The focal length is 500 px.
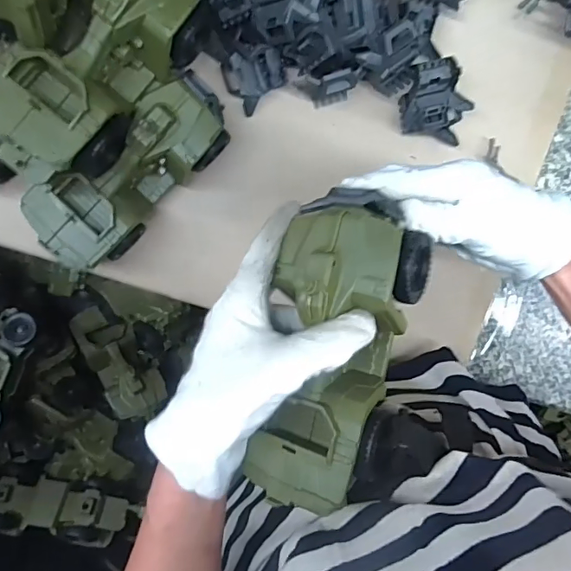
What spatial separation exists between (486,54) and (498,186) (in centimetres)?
22.1

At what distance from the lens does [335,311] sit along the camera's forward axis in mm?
282

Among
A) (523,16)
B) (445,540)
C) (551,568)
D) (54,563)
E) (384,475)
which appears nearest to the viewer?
(551,568)

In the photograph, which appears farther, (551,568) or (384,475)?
(384,475)

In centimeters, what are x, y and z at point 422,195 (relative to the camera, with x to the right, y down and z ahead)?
(8.7, -5.6, 31.8)

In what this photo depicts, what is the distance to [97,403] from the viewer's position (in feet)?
2.33

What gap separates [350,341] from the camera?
27.8cm

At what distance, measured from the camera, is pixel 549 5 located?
0.47 meters

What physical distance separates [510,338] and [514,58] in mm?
270

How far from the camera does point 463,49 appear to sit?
0.48 metres

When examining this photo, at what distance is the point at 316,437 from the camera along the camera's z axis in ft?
1.02

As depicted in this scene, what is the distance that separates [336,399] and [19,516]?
58.5 centimetres

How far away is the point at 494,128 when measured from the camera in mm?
485

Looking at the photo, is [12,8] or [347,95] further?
[347,95]

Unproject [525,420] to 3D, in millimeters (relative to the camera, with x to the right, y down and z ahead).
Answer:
(207, 117, 420)

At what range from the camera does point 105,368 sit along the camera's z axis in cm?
73.4

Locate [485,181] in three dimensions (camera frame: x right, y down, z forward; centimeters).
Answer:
(12.9, -6.6, 32.3)

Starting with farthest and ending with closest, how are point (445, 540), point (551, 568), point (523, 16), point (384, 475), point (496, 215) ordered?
1. point (523, 16)
2. point (496, 215)
3. point (384, 475)
4. point (445, 540)
5. point (551, 568)

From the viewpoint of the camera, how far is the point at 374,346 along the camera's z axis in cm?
31.5

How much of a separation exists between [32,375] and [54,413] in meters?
0.06

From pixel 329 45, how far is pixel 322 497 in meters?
0.34

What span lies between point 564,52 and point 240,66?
30.7 cm

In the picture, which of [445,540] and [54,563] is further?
[54,563]
